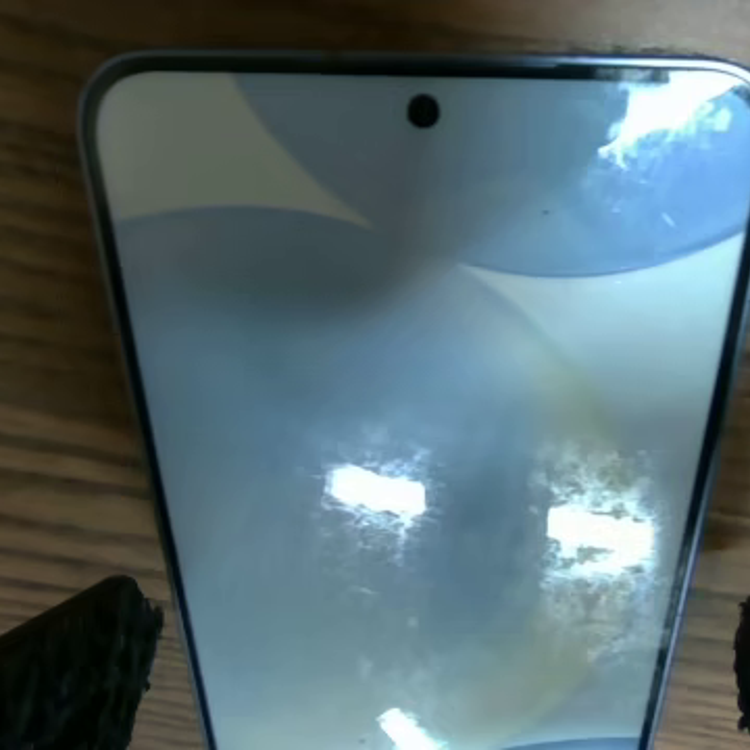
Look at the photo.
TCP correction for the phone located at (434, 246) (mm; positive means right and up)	[-1, 52]
